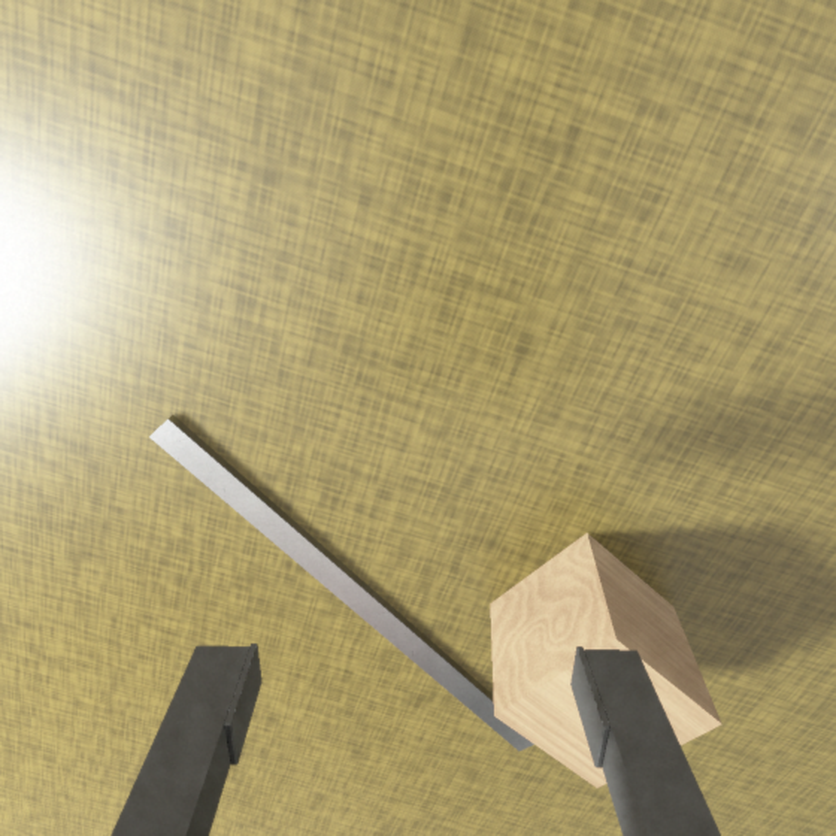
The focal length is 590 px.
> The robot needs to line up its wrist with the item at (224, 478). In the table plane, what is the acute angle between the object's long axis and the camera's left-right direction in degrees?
48
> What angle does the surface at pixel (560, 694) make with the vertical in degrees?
90
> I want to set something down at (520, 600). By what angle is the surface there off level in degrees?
90
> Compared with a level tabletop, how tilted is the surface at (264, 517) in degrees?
1
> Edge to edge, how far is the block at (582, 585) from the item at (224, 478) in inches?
1
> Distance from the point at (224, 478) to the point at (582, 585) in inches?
4
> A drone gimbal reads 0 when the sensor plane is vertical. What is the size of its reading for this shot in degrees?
63
